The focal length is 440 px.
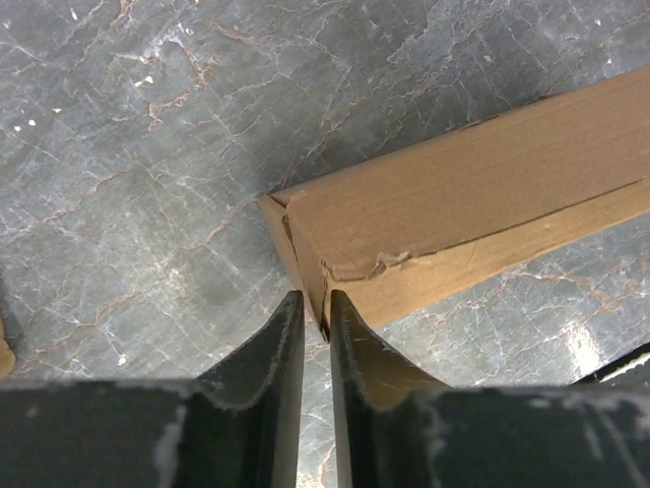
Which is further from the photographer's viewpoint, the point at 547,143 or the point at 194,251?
the point at 194,251

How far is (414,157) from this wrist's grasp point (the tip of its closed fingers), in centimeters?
6.5

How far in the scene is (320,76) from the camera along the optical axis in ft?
0.772

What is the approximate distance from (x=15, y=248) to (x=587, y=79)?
33.6 centimetres

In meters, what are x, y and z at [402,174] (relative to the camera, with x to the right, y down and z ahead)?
(0.028, -0.025, 0.161)

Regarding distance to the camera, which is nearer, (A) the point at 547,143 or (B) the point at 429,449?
(B) the point at 429,449

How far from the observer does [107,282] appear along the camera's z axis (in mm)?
235

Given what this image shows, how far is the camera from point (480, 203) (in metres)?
0.153

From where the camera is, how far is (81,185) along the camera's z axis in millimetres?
223

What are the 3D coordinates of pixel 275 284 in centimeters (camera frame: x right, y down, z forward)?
(-2.8, 2.3, 25.2)

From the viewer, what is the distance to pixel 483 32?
24.7cm

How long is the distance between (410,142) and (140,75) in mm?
148

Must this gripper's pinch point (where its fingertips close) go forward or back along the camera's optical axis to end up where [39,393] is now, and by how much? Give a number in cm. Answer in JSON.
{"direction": "back", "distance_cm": 11.6}

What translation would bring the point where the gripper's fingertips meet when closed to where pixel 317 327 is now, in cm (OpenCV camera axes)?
(0.1, 0.7, -1.3)

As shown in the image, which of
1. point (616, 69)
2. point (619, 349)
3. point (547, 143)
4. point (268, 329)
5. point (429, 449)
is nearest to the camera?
point (429, 449)

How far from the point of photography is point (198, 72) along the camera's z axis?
224 millimetres

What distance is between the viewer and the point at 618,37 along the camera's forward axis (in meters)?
0.263

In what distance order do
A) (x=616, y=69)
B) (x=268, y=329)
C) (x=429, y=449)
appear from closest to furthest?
(x=429, y=449), (x=268, y=329), (x=616, y=69)

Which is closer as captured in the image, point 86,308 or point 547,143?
point 547,143

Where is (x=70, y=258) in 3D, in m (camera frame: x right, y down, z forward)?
(-0.134, 0.008, 0.229)

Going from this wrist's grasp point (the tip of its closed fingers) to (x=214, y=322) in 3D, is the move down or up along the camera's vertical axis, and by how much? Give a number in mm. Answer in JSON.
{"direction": "down", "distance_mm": 26}

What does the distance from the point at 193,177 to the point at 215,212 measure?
22 mm

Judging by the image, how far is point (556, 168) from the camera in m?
0.159

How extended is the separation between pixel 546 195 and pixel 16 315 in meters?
0.258

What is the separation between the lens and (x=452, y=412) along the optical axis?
0.032 meters

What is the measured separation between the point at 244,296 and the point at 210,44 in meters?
0.135

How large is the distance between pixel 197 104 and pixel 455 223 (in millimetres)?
149
